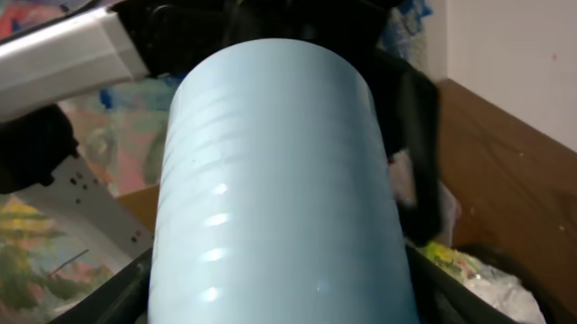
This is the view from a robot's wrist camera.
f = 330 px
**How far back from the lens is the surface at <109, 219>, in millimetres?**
393

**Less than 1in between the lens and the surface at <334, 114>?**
No.

